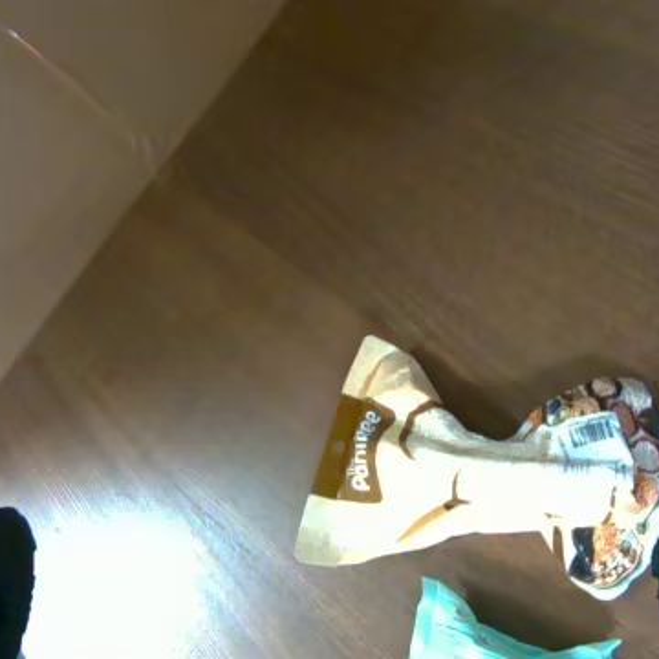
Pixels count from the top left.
In normalised coordinates running from -1 at the right edge to +1 at the left edge, is the teal packet at <453, 630>'s horizontal coordinate positive or negative?
negative
Scanning the image from left to right, would you reach the teal packet at <453, 630> after or before the gripper?
after
